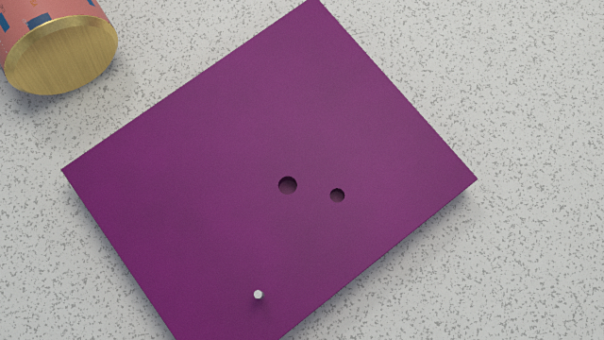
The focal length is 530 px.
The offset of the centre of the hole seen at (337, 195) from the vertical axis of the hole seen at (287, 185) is 3.2 cm.
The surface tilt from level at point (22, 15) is 6°.
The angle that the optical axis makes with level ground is 75°.
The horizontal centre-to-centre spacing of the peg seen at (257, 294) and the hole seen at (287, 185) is 6.9 cm.
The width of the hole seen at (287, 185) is 1.2 cm.
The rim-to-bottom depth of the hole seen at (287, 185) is 1.1 cm.
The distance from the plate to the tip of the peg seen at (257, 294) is 1.8 cm.
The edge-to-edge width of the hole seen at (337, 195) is 0.9 cm.
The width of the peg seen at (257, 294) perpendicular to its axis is 0.5 cm.
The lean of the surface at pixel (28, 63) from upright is 0°.
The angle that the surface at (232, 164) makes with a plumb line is 90°.
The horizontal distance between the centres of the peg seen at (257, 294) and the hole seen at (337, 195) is 7.6 cm.
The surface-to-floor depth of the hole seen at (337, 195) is 0.9 cm.
